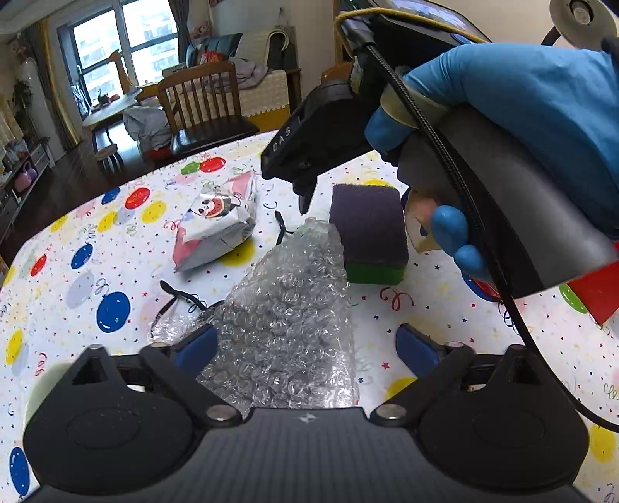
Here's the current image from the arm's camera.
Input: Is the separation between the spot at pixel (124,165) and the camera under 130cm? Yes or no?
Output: no
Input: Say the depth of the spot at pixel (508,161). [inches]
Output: Somewhere near 3.0in.
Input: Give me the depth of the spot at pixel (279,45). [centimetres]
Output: It's about 146.6cm away.
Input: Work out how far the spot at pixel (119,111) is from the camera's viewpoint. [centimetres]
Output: The camera is 206.3cm from the spot at pixel (119,111).
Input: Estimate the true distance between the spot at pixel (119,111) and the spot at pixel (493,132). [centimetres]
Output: I'd say 301.5cm.
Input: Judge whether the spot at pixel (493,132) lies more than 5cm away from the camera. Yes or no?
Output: yes
